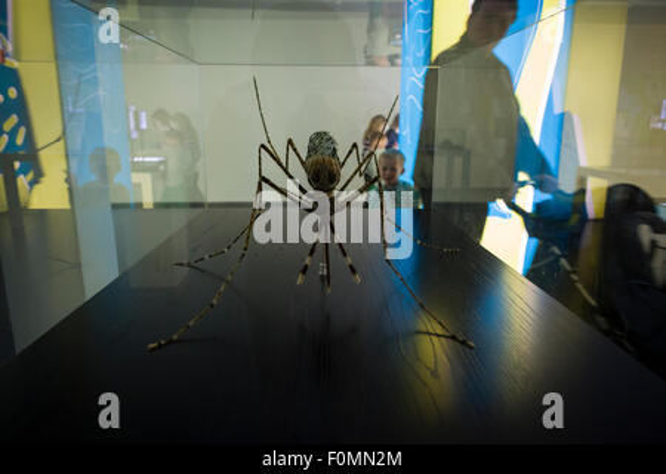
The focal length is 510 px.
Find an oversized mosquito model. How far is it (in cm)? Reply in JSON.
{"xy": [323, 182], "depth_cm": 74.8}
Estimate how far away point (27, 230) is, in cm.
85.2
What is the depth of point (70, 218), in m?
0.94
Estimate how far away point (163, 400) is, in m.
0.60
